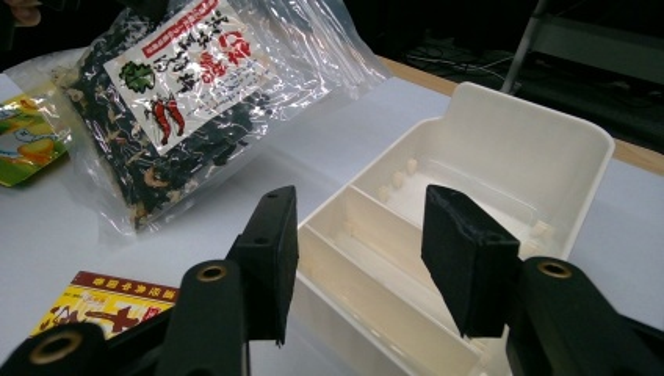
Estimate the distance between the camera and the divided cream plastic tray @ (548, 148). Roughly is fine. Spell it out. Two hundred seventy-six millimetres
What's the distance to point (268, 102) from the camera position? Roughly is fine. Spell it out. Two hundred seventy-seven millimetres
Compare the depth of point (151, 223) and point (46, 166). Which is farther? Point (46, 166)
Camera distance of point (617, 268)? Roughly is fine. Spell it out. Two hundred seventy-five millimetres
Length of the straight line joining the divided cream plastic tray @ (548, 148) and point (617, 268)? Roughly is fine. Spell it out. One hundred thirteen millimetres
How far is point (198, 83) located from point (151, 223)? Roughly is fine. Spell it out. One hundred twenty-seven millimetres
